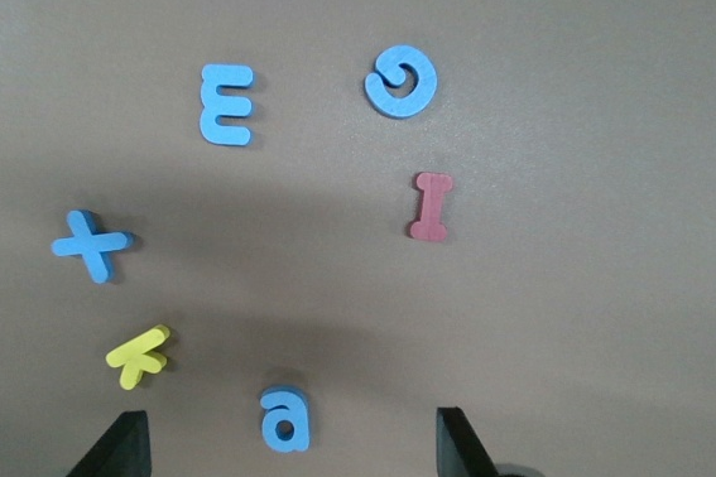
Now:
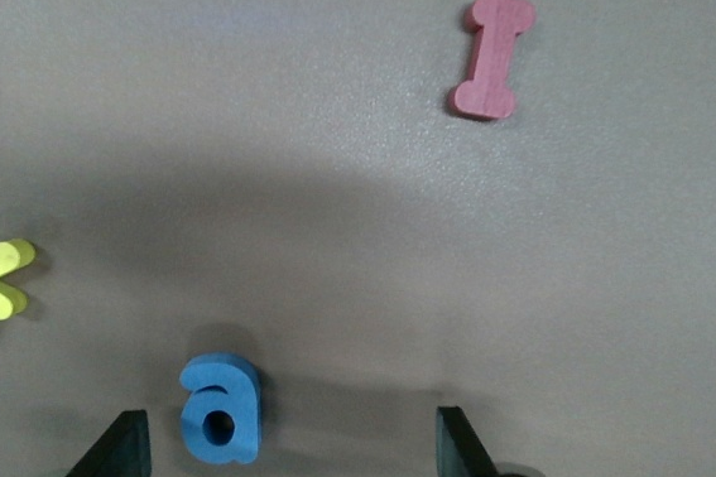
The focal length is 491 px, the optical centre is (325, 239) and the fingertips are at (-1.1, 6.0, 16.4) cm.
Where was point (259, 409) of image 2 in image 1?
[308, 417]
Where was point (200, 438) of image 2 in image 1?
[274, 437]
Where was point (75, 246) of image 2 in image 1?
[192, 327]
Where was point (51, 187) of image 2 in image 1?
[177, 294]
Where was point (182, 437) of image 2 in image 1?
[263, 437]
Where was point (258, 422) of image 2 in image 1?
[308, 425]
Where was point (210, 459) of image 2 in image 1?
[281, 449]
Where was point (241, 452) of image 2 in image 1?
[299, 444]
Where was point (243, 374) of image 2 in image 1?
[297, 397]
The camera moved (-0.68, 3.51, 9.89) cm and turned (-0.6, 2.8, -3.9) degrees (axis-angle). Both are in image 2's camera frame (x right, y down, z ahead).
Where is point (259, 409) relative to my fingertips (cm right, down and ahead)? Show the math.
Same point in image 1: (308, 417)
Lens distortion: small
With the camera's turn undone = (308, 417) rotated by (0.6, -2.8, 3.9) degrees = (272, 409)
Disparity in x = 272 - 259 = 13 px
Pixels from centre = 272 - 325 = -53 px
Depth = (focal length · move right - pixels from centre · move ahead) / disparity = (491 · (-0.68) - (-53) · 9.89) / 13 = (-333.88 - (-524.17)) / 13 = 190.29 / 13 = 14.6 cm
Right of the camera = (x - centre x) · depth / focal length = (259 - 325) · 14.6 / 491 = -2.0 cm
Down from the camera = (y - centre y) · depth / focal length = (409 - 239) · 14.6 / 491 = 5.1 cm
Offset = (right, down, depth) - fingertips = (-2.0, 5.1, 14.6) - (-1.1, 6.0, 16.4) = (-0.9, -0.9, -1.8) cm
Between the fingers? maybe
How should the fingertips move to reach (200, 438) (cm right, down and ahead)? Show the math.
Same point in image 1: (274, 437)
Lens distortion: small
With the camera's turn undone = (274, 437) rotated by (0.6, -2.8, 3.9) degrees = (237, 428)
Disparity in x = 237 - 200 = 37 px
Pixels from centre = 237 - 325 = -88 px
Depth = (focal length · move right - pixels from centre · move ahead) / disparity = (491 · (-0.68) - (-88) · 9.89) / 37 = (-333.88 - (-870.32)) / 37 = 536.44 / 37 = 14.5 cm
Right of the camera = (x - centre x) · depth / focal length = (200 - 325) · 14.5 / 491 = -3.7 cm
Down from the camera = (y - centre y) · depth / focal length = (438 - 239) · 14.5 / 491 = 5.9 cm
Offset = (right, down, depth) - fingertips = (-3.7, 5.9, 14.5) - (-1.1, 6.0, 16.4) = (-2.6, -0.1, -1.9) cm
Between the fingers? maybe
